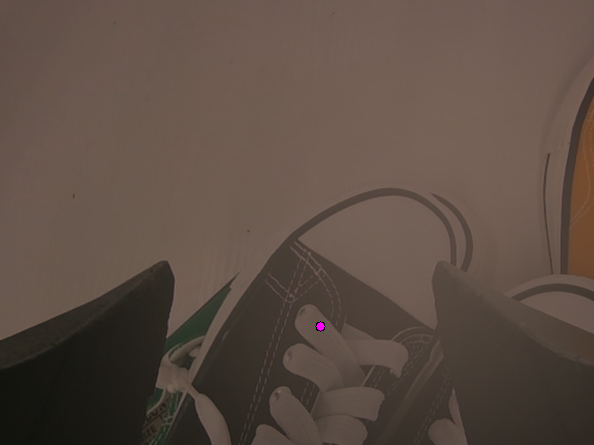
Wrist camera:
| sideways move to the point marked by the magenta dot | right: 0.008 m |
